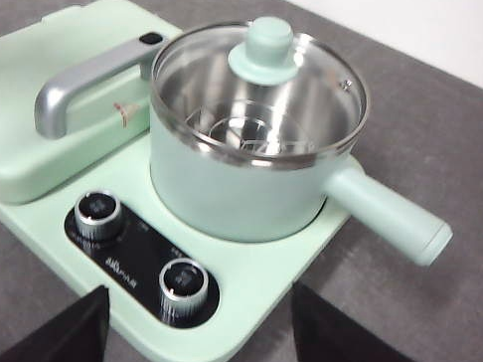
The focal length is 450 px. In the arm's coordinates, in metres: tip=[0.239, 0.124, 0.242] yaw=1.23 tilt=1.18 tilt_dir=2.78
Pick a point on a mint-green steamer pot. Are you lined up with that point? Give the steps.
Mint-green steamer pot: pixel (258, 110)
Spot straight below the gripper: below the picture
Offset right in the picture ≈ 0.056 m
Offset up in the picture ≈ 0.256 m
Picture right, in the arm's axes = (cos(yaw), sin(yaw)) = (cos(1.23), sin(1.23)) = (0.334, 0.942)
Picture up, in the arm's axes = (-sin(yaw), cos(yaw)) = (-0.942, 0.334)
Move = offset right × picture right + offset up × picture up = 0.056 × (0.334, 0.942) + 0.256 × (-0.942, 0.334) = (-0.222, 0.138) m
New position = tip + move = (0.239, 0.124) + (-0.222, 0.138) = (0.017, 0.262) m
Length of the move = √((-0.222)² + 0.138²) = 0.261 m
Lined up (within 0.02 m)? 0.261 ≥ 0.02, so no
